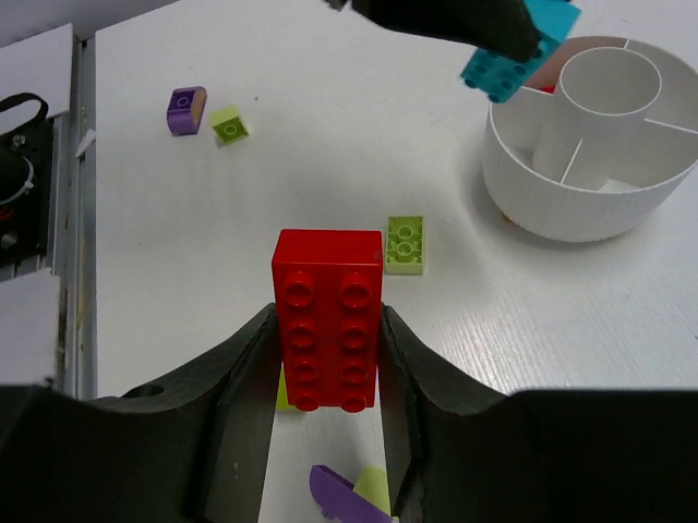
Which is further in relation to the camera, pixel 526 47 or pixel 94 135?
pixel 94 135

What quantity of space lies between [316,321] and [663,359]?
0.31 meters

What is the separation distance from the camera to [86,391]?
1.267ft

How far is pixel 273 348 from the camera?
124 millimetres

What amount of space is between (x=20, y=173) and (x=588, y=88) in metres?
0.57

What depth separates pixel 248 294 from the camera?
0.40m

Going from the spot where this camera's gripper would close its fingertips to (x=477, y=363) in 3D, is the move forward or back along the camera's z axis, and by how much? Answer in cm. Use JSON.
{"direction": "forward", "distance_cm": 18.6}

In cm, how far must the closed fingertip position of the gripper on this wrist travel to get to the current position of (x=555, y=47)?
16.8

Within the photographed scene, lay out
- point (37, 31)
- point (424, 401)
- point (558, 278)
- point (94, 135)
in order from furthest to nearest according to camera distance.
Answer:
point (37, 31) → point (94, 135) → point (558, 278) → point (424, 401)

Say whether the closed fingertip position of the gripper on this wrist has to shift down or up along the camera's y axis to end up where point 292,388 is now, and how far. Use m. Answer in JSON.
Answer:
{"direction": "down", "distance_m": 0.025}

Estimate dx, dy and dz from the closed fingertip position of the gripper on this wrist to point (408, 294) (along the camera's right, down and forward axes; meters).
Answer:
(0.057, 0.007, 0.220)

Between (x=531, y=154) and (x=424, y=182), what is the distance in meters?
0.10

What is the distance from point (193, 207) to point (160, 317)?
4.81 inches

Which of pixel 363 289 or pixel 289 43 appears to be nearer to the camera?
pixel 363 289

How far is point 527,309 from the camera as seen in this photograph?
346 mm

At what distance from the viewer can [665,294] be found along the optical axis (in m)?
0.33

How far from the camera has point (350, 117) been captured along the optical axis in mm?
465

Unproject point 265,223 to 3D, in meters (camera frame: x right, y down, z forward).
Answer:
(-0.083, -0.044, 0.426)

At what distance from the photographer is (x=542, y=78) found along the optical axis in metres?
0.35

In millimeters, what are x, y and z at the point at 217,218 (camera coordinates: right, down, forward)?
(-136, -51, 440)

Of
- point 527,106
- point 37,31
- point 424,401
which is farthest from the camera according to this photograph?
point 37,31

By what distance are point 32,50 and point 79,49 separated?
0.216 feet

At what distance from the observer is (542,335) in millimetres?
336

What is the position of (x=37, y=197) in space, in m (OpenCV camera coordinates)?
(-0.358, -0.081, 0.485)

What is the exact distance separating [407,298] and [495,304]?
0.07 metres

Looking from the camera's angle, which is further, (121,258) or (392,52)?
(392,52)

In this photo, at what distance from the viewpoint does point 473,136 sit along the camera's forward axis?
1.395 feet
